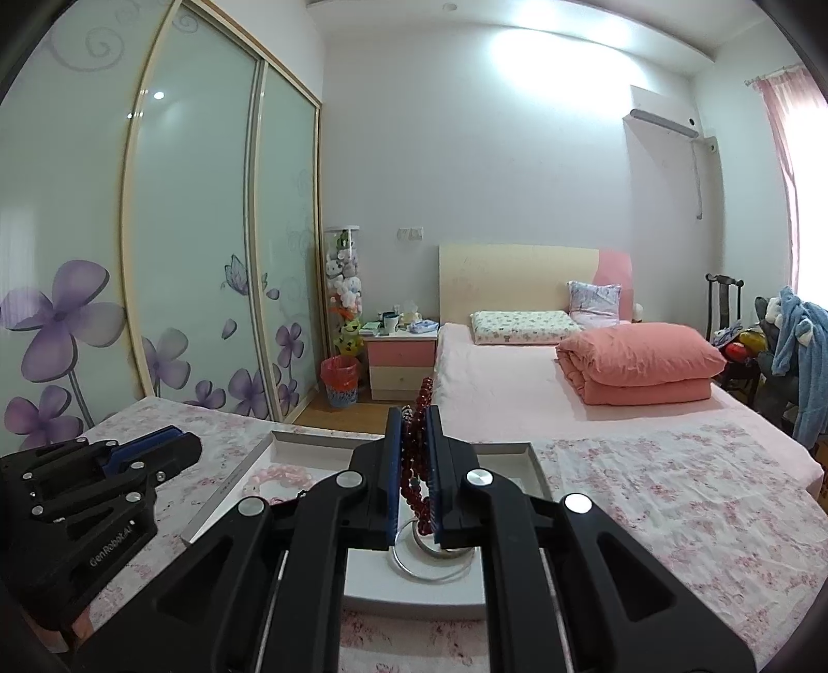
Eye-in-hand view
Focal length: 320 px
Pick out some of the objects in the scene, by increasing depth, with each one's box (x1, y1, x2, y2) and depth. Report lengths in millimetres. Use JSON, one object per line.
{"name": "white tray", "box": [182, 429, 550, 619], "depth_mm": 200}
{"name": "folded pink quilt", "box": [557, 323, 726, 405], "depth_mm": 944}
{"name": "white pillow", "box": [471, 311, 581, 345], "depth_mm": 1787}
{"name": "white pillow", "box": [567, 281, 622, 329], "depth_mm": 1918}
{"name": "red trash can", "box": [320, 355, 360, 408], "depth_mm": 1991}
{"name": "pink nightstand", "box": [363, 330, 437, 401], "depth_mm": 2034}

